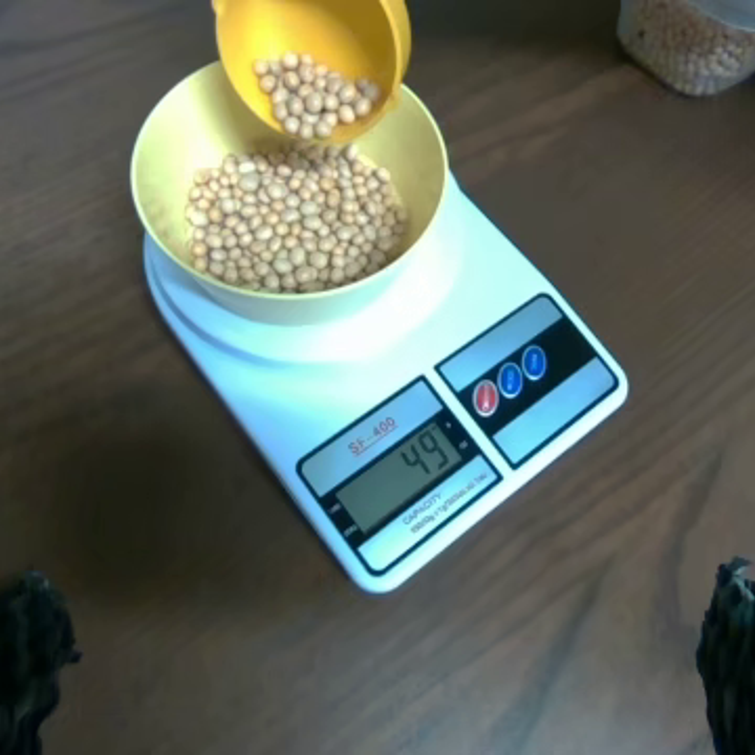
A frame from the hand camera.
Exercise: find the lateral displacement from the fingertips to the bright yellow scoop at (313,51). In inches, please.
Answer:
Maybe 1.2 in to the left.
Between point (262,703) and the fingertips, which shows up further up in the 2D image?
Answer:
In the 2D image, the fingertips appear further up.
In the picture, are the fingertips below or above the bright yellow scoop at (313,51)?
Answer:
The fingertips appear below the bright yellow scoop at (313,51) in the picture.
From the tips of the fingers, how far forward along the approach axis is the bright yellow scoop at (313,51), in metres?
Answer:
Around 0.217 m forward.
